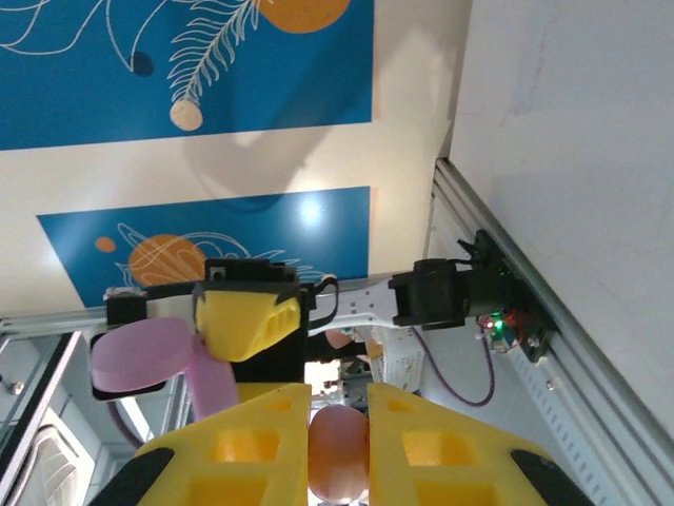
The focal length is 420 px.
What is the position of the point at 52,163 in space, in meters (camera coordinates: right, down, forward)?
(-0.475, -0.150, 0.689)

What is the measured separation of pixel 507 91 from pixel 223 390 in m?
0.495

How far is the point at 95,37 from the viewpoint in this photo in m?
0.587

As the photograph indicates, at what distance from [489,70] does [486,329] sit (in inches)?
13.98

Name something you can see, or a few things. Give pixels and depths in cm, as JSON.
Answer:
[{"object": "small pink earbud", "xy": [339, 454], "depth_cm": 8.0}]

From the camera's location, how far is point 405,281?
20.13 inches

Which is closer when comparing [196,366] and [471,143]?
[196,366]

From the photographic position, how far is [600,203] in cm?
36.7

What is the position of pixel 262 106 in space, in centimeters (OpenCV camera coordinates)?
(-11.8, -23.9, 67.5)

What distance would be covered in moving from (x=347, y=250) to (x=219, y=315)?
68.7cm

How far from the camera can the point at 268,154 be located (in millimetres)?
725

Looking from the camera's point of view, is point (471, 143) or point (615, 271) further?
point (471, 143)

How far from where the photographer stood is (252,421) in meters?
0.071

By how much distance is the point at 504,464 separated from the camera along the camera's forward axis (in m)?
0.059

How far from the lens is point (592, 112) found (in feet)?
1.203

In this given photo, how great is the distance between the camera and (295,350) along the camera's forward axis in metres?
0.244

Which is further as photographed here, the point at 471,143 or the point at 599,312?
the point at 471,143

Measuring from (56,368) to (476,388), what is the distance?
360.1 cm
